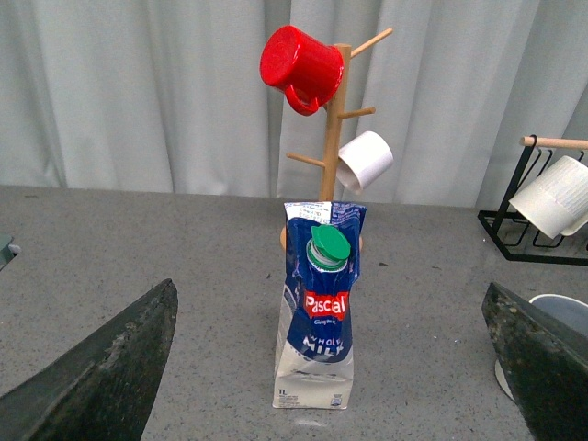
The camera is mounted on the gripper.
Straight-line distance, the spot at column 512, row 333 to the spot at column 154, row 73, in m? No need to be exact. Looks like 0.64 m.
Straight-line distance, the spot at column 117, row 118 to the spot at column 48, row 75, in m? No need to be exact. Looks like 0.12 m.
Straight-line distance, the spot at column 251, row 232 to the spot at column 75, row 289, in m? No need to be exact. Looks like 0.26 m.
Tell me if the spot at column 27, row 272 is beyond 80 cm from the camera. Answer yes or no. no
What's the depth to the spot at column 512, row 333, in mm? That's 88 mm.
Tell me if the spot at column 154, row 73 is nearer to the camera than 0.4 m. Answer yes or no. no
